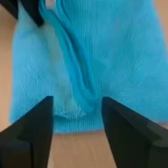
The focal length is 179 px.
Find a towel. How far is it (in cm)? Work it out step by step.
Position in the image: (109, 51)
Opposite edges: (12, 54), (167, 54)
Size in pixels = 167 − 12 = 155 px
Actual size ≈ 12.9 cm
Depth = focal length × actual size / size in pixels = 179 × 12.9 / 155 = 14.9 cm
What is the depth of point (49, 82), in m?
0.14
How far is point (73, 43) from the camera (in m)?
0.15
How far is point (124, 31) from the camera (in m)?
0.15
